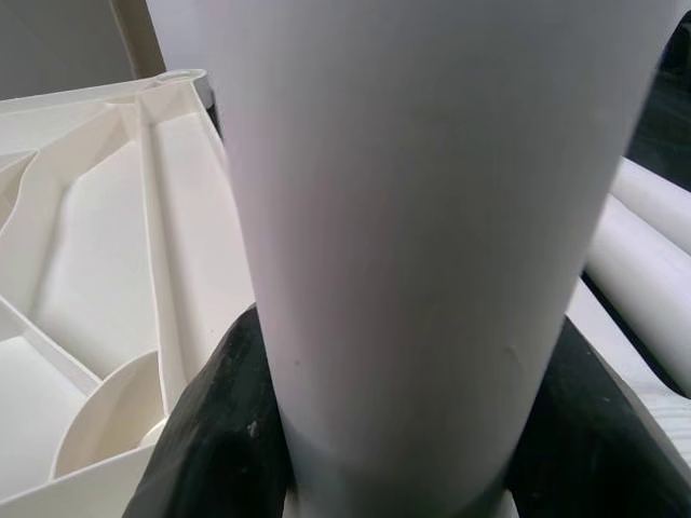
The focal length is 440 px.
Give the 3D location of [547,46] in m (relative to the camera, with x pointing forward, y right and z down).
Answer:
(0.045, 0.021, -0.021)

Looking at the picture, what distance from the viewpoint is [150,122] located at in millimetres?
384

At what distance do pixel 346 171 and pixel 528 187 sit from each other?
0.071ft

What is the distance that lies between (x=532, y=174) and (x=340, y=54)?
0.085ft

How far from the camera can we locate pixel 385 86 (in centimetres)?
4.6

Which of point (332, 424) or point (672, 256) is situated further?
point (672, 256)

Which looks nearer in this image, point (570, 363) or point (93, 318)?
point (570, 363)

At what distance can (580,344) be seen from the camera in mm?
63

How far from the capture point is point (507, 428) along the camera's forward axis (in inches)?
2.26

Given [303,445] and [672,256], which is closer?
[303,445]

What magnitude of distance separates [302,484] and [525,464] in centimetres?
3.2

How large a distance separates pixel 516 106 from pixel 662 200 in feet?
0.560

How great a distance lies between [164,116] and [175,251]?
236 mm

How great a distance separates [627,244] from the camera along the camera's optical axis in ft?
0.491

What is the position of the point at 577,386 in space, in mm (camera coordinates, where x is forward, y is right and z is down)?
(58, 31, 18)

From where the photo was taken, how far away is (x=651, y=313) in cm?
12.6

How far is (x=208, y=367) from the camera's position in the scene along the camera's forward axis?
6.3 centimetres

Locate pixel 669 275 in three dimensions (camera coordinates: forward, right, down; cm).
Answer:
(13.0, 9.7, 0.7)

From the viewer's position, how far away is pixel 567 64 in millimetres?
46

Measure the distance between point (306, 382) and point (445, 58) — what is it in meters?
0.041

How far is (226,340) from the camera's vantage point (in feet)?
0.218
